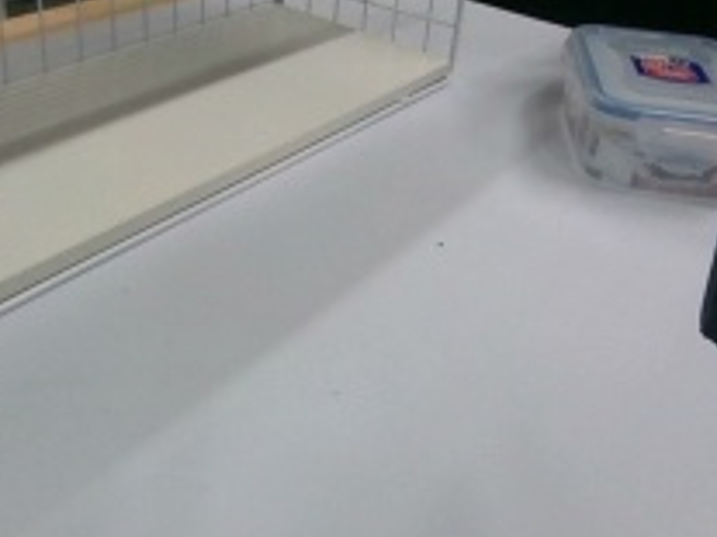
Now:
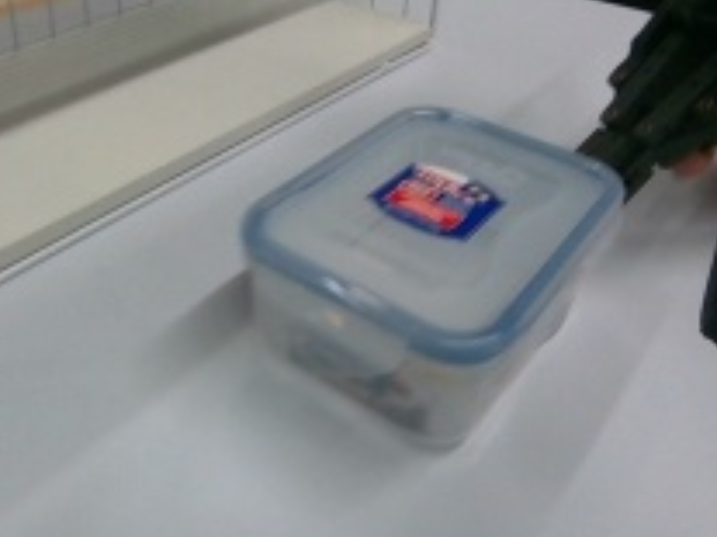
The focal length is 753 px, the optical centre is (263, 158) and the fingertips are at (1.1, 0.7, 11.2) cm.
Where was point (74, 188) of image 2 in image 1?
[101, 209]
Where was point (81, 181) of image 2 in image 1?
[108, 203]
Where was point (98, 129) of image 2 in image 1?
[125, 152]
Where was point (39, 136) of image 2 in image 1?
[68, 157]
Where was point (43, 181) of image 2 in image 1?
[71, 202]
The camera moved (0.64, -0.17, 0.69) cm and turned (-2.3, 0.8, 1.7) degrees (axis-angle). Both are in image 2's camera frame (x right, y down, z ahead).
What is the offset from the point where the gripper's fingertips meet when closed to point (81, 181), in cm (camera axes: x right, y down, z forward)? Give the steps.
In image 1: (108, 203)
Lens distortion: small, but the shift is too small to rely on once the turn is undone
Depth ≈ 32.4 cm
Right of the camera = (x - centre x) × depth / focal length = (81 - 263) × 32.4 / 753 = -7.8 cm
Down from the camera = (y - centre y) × depth / focal length = (181 - 158) × 32.4 / 753 = 1.0 cm
Offset = (right, down, depth) - fingertips = (-7.8, 1.0, 32.4) - (1.1, 0.7, 11.2) = (-8.9, 0.3, 21.2) cm
Would closing now pinch that exact spot? no
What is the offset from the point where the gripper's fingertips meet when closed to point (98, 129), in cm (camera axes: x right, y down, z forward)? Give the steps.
In image 1: (125, 152)
Lens distortion: small, but the shift is too small to rely on once the turn is undone
Depth ≈ 36.1 cm
Right of the camera = (x - centre x) × depth / focal length = (98 - 263) × 36.1 / 753 = -7.9 cm
Down from the camera = (y - centre y) × depth / focal length = (129 - 158) × 36.1 / 753 = -1.4 cm
Offset = (right, down, depth) - fingertips = (-7.9, -1.4, 36.1) - (1.1, 0.7, 11.2) = (-9.0, -2.1, 24.9) cm
Would closing now pinch that exact spot? no
